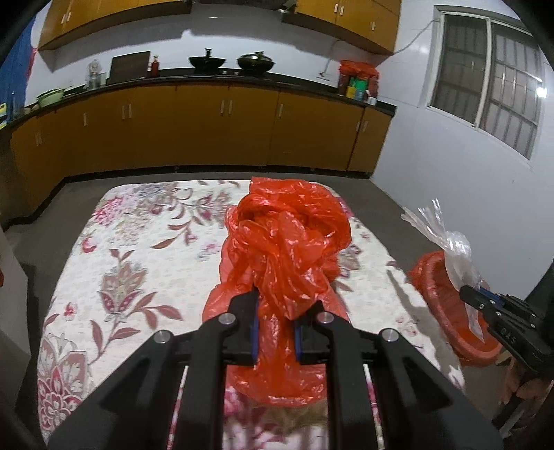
Roughly how far is point (450, 184) from the floral table located at (139, 249) in the actual scene?
Answer:
about 1850 millimeters
What depth does the camera see the floral table located at (139, 249) at?
Answer:
about 268 millimeters
Can you measure point (445, 276) to point (263, 165)?
Answer:
about 1552 millimeters
From this vantage point, how far off is point (103, 154)?
Answer:
about 1190 millimeters
Compute the depth of point (285, 70) in camera coordinates.
Answer:
about 1676 millimeters
